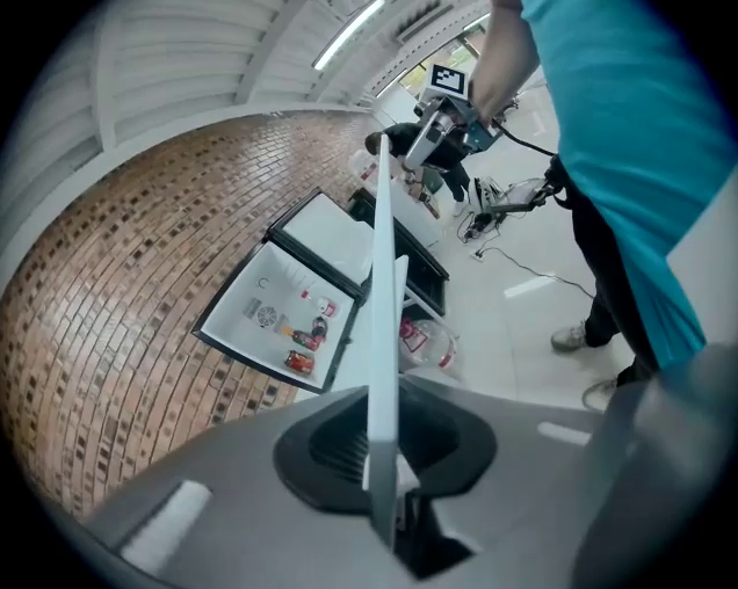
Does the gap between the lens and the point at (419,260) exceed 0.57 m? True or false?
True.
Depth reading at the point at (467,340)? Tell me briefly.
Roughly 1.023 m.
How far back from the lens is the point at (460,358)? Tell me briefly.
Approximately 0.985 m.
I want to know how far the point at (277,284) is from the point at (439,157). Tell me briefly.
Estimated: 0.758 m.
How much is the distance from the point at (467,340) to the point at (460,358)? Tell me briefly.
Just about 0.130 m.
